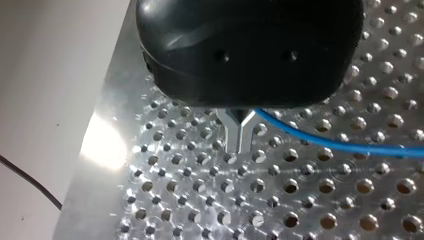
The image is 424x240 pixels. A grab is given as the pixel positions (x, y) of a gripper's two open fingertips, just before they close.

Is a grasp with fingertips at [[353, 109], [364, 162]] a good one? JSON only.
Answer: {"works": false, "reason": "slips"}

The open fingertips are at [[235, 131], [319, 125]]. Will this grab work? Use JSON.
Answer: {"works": true}

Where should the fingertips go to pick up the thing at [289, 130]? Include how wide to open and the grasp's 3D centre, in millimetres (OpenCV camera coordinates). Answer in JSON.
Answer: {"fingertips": [[249, 129], [411, 139]], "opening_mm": 88, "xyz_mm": [62, 4, 177]}

